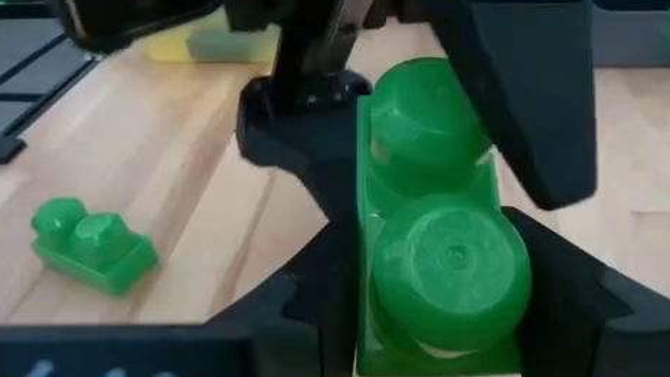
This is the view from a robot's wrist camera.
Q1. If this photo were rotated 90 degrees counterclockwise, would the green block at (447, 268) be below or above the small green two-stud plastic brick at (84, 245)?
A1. Above.

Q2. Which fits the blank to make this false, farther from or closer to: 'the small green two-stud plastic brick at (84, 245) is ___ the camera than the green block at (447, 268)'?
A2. Closer to.

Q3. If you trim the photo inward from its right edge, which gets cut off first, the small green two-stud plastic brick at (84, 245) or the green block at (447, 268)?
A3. The green block.

